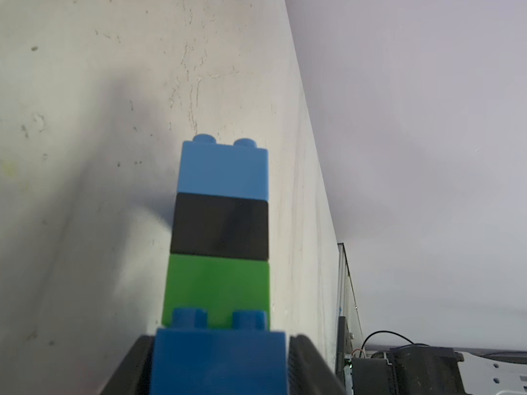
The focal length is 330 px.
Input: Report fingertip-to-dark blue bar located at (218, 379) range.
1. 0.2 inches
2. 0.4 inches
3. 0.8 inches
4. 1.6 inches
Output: 3. 0.8 inches
